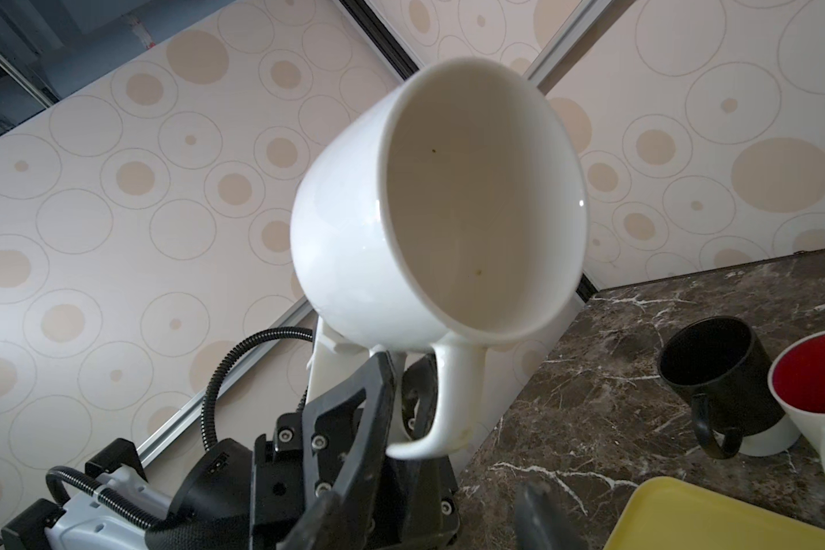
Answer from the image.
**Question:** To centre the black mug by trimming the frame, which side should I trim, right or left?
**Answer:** left

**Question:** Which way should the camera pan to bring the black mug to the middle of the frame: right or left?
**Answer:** right

